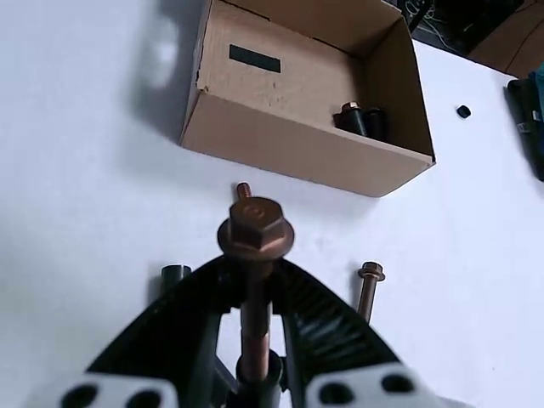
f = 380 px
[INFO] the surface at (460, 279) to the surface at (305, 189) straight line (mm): 161
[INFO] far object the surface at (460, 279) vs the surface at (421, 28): surface at (421, 28)
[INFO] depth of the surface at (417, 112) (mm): 333
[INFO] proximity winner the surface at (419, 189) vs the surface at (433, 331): surface at (433, 331)
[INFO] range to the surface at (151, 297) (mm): 231
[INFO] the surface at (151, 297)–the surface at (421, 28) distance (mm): 2116
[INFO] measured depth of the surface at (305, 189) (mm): 316
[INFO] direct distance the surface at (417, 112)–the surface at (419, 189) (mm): 78
